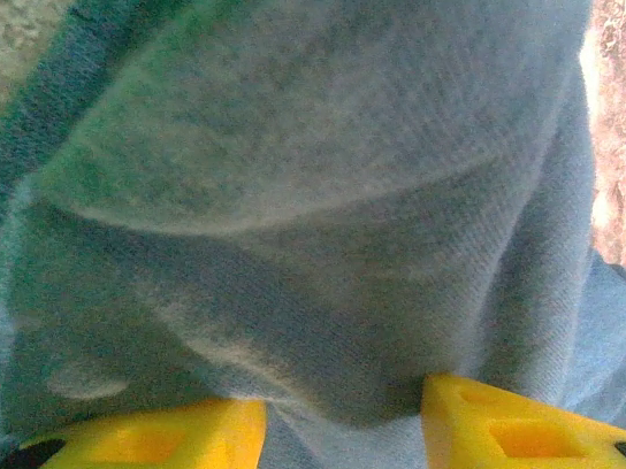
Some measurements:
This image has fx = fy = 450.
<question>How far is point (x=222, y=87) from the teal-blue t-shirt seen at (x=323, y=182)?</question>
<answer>2.2 centimeters</answer>
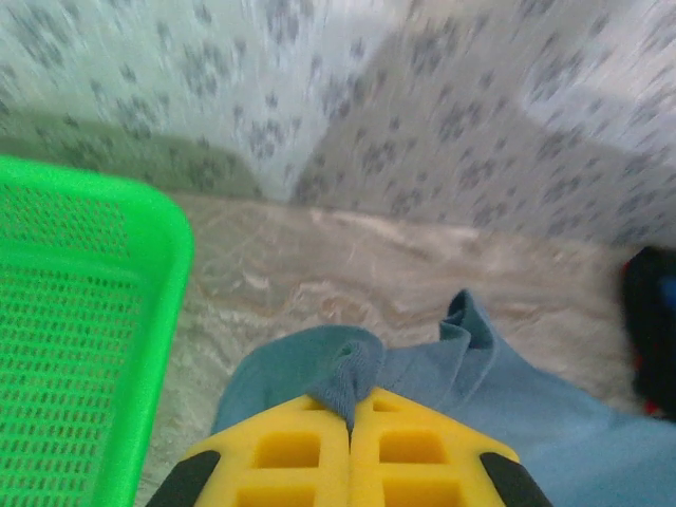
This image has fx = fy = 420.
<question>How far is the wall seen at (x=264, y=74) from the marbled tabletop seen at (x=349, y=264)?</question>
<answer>21.9 centimeters</answer>
